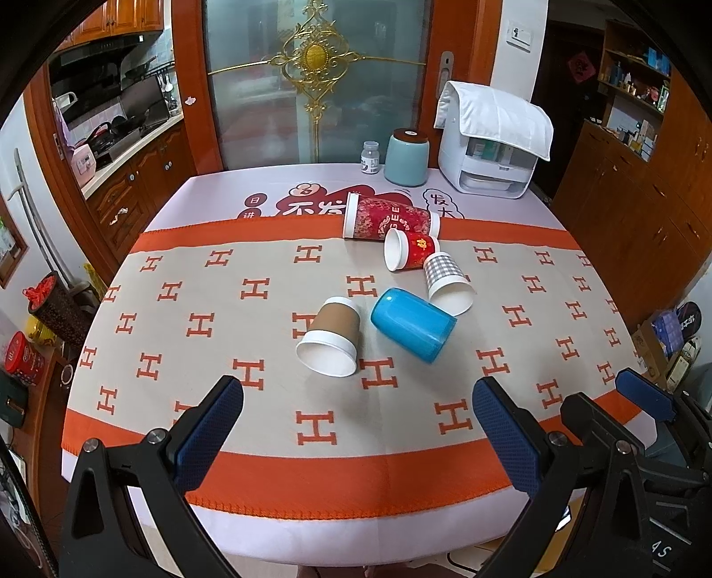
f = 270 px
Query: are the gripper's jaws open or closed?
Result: open
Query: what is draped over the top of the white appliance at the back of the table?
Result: a white towel or cloth
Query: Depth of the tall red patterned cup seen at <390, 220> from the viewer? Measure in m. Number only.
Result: 0.467
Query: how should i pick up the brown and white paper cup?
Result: grip it gently so it doesn't crush
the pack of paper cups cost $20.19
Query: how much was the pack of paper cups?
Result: $20.19
